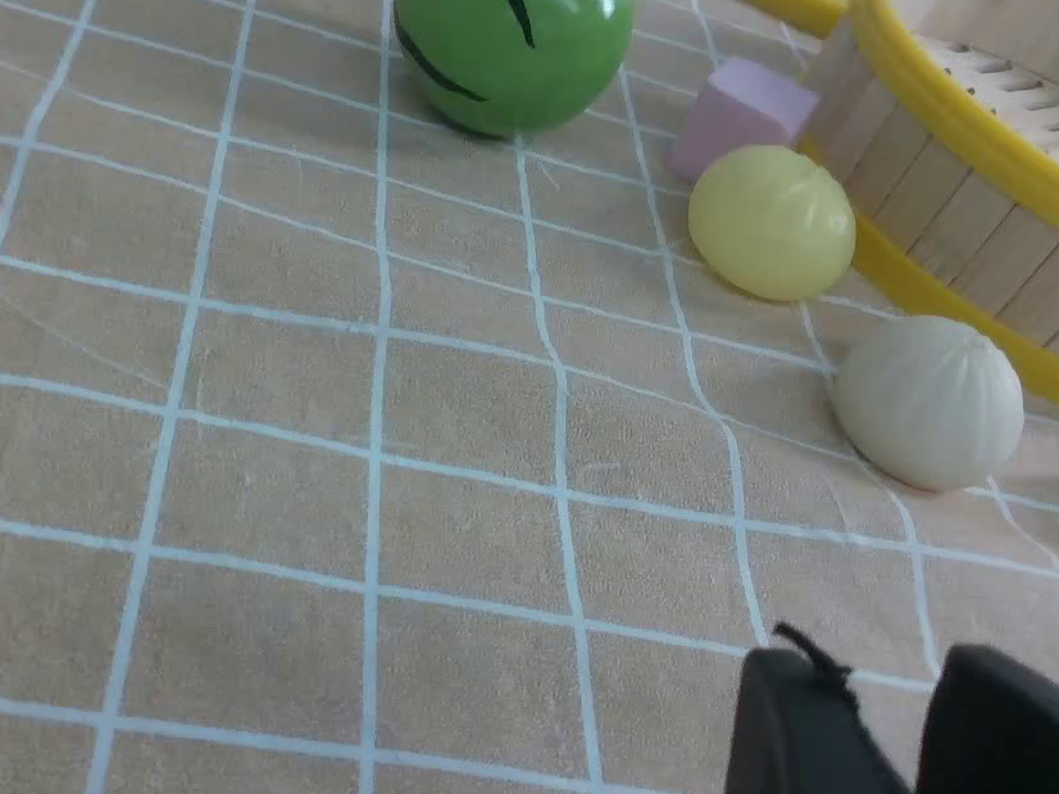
<question>How wide should I open the fingers to get around the off-white bun at pixel [928, 403]? Reply in plain English.</question>
<answer>Width-wise, the off-white bun at pixel [928, 403] comes in at 5.4 cm.</answer>
<question>What's the camera depth reading for the off-white bun at pixel [928, 403]? Reply in plain English.</question>
<answer>Measured from the camera, the off-white bun at pixel [928, 403] is 32.6 cm away.</answer>
